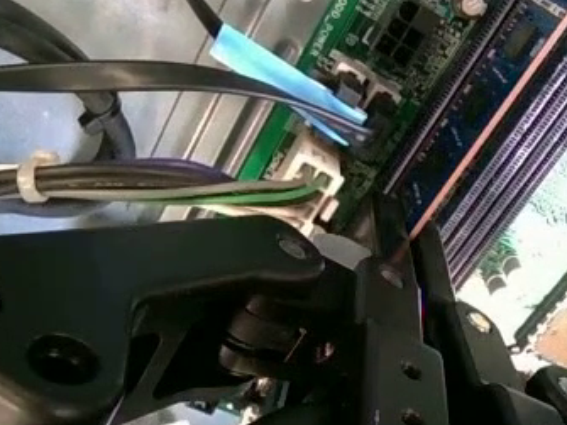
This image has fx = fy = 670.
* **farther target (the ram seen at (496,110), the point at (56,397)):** ram seen at (496,110)
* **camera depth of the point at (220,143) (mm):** 182
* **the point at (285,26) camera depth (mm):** 168
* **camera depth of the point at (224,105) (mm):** 178
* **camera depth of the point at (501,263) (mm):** 183
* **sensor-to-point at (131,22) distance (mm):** 175
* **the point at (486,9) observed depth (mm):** 143
